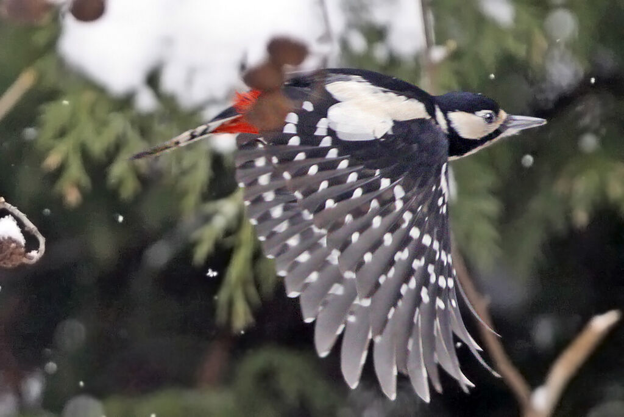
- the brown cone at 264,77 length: 0.7 inches
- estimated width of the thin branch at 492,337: 0.3 inches
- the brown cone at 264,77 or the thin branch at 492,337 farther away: the thin branch
